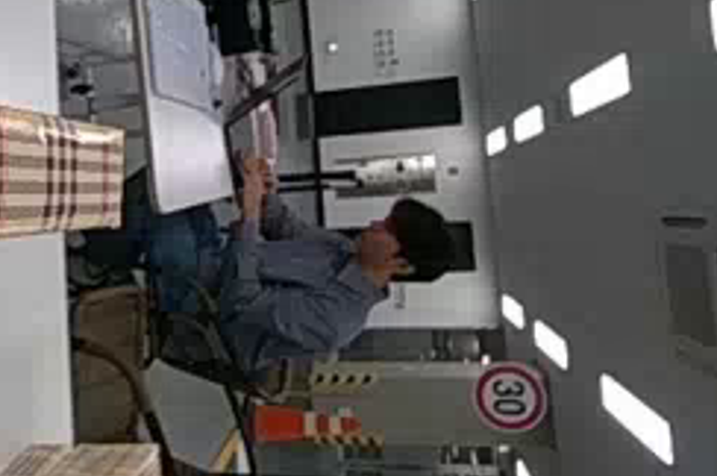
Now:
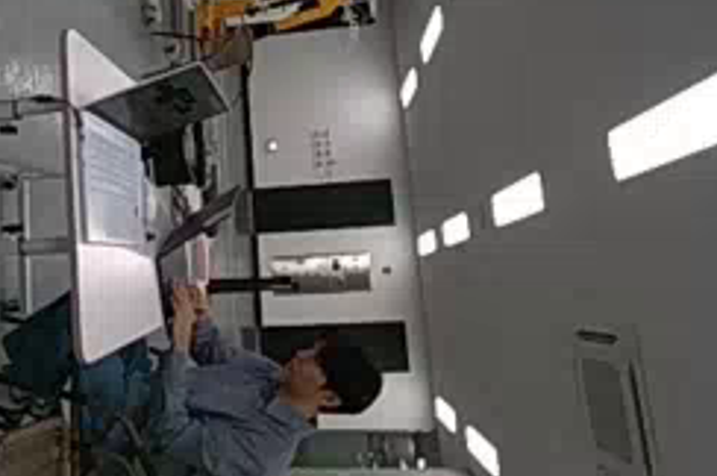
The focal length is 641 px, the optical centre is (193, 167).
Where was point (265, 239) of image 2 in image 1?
[327, 143]
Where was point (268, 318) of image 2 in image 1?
[331, 222]
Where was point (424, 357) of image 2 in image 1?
[491, 255]
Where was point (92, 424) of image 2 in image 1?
[167, 294]
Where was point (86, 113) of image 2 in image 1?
out of view
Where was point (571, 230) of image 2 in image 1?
[660, 111]
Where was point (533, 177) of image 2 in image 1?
[618, 59]
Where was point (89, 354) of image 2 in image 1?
[164, 204]
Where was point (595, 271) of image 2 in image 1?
[684, 154]
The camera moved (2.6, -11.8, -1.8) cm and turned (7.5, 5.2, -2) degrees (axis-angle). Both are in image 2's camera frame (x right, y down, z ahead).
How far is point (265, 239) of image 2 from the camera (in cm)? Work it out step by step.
Same point in image 1: (327, 143)
Lens distortion: small
Corrected for the turn = (327, 143) rotated by (-7.5, -5.2, 2) degrees = (267, 231)
Parallax in y = 231 - 239 = -8 px, too small to triangulate
Estimated depth ≈ 742.6 cm
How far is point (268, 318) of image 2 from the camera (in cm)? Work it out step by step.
Same point in image 1: (331, 222)
Lens distortion: small
Corrected for the turn = (331, 222) rotated by (-7.5, -5.2, 2) degrees = (270, 310)
Parallax in y = 310 - 318 = -8 px, too small to triangulate
Estimated depth ≈ 740.7 cm
